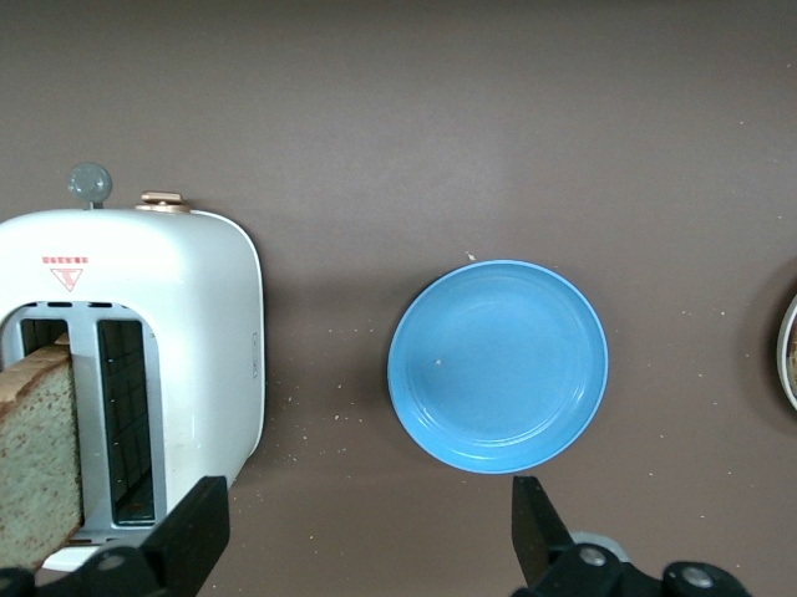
Please indicate whether the robot's gripper is to the left or right of the white toaster at (153, 285) in the image. right
With respect to the bottom bread slice at (40, 469), what is the relative position of the white toaster at (153, 285) along the camera's left/right, up/down and forward/back axes? Answer in centimeters. No need to be exact. right: 5 / up: 10 / forward: 1
Would getting the blue plate at (499, 360) to the white toaster at (153, 285) involve moving it closer to the camera or farther from the camera? closer
On the image's horizontal axis, does the bottom bread slice at (40, 469) fall left or right of the blue plate at (499, 360)? left
To place the blue plate at (499, 360) at the bottom bread slice at (40, 469), would a person move it down or up in the picture? down
